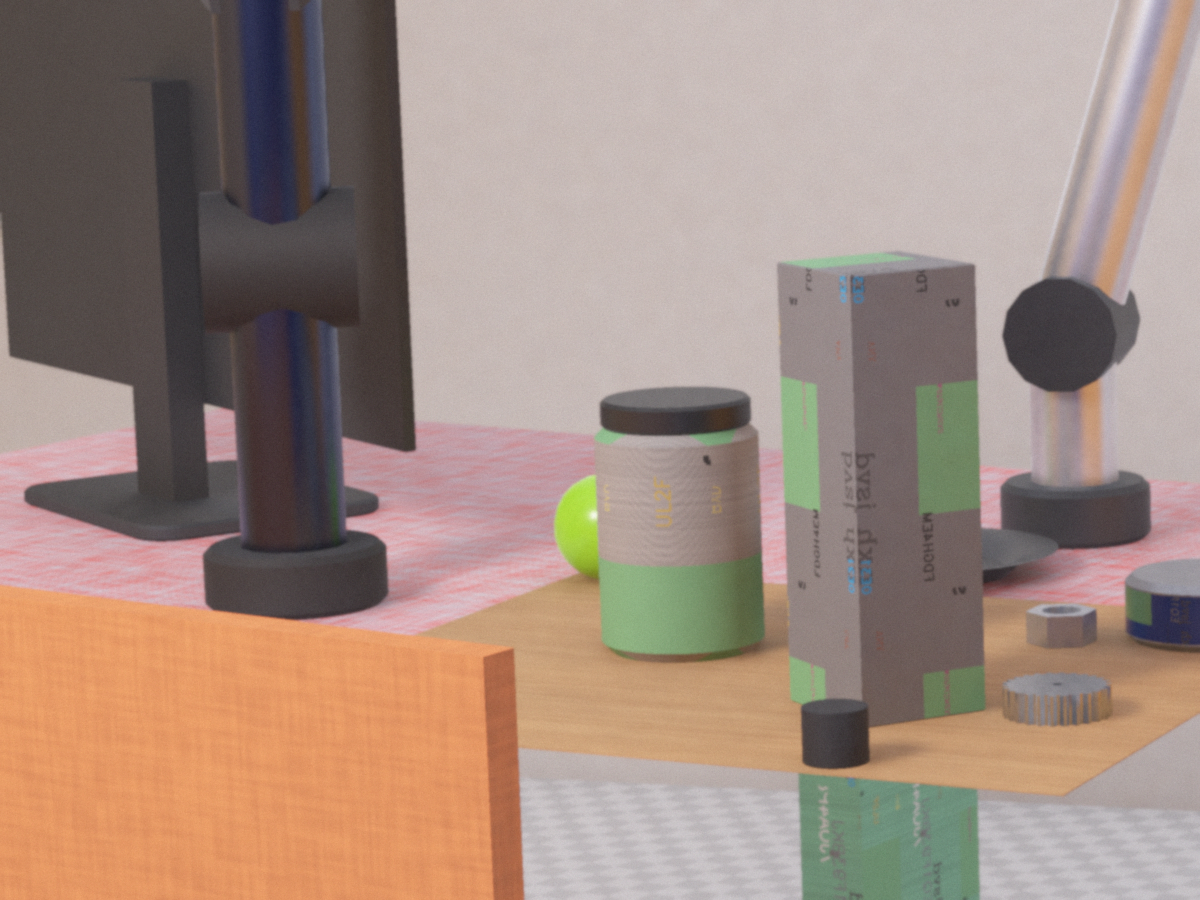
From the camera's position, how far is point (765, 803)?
16.174 feet

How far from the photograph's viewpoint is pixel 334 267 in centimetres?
222.9

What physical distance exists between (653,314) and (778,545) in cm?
253.9

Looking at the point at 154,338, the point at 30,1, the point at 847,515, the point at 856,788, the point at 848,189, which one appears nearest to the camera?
the point at 847,515

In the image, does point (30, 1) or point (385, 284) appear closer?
point (385, 284)

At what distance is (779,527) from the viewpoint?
97.63 inches

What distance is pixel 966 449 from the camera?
1936 mm

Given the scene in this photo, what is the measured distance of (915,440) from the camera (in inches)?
75.73

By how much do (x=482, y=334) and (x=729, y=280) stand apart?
334mm

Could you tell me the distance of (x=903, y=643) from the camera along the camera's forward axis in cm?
193.5

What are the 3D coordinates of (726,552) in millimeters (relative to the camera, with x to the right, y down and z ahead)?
(65, 53, 2088)

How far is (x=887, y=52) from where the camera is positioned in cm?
479.3

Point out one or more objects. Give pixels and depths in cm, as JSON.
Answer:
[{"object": "cylinder", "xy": [835, 733], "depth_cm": 185.1}, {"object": "gear", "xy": [1057, 699], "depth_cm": 192.1}]

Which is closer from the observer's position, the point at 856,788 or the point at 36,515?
the point at 36,515

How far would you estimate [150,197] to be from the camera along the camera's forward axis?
257.4 centimetres

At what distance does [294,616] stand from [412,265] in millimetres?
2823

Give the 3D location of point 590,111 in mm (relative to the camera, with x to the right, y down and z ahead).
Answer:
(-12, -414, 4935)

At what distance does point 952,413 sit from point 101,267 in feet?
3.086
